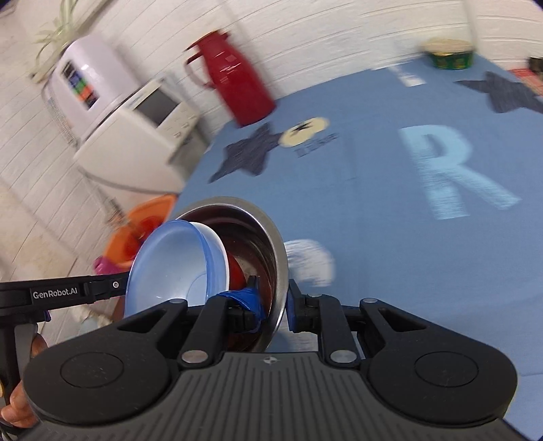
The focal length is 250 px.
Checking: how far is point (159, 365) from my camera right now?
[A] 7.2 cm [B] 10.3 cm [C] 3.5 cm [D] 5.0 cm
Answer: [D] 5.0 cm
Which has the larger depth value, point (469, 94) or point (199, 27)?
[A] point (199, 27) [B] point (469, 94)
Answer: [A] point (199, 27)
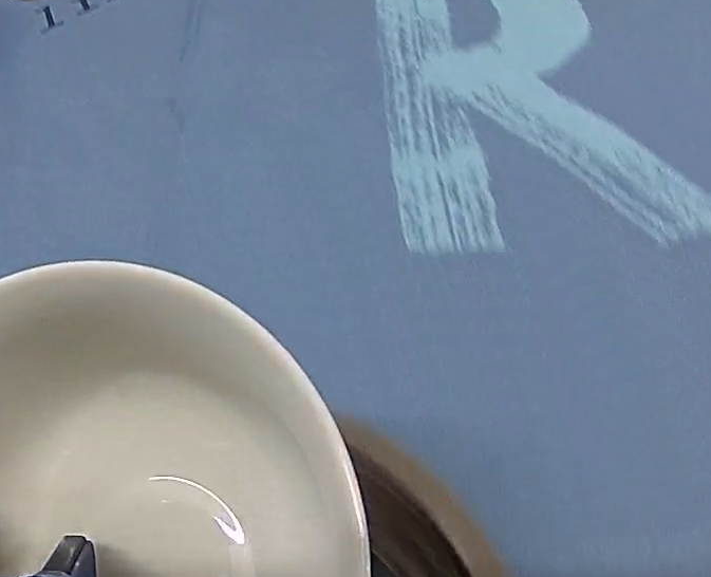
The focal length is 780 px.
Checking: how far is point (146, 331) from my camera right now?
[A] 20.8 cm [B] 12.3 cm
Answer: [B] 12.3 cm
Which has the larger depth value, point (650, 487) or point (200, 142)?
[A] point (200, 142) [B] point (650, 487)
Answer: [A] point (200, 142)
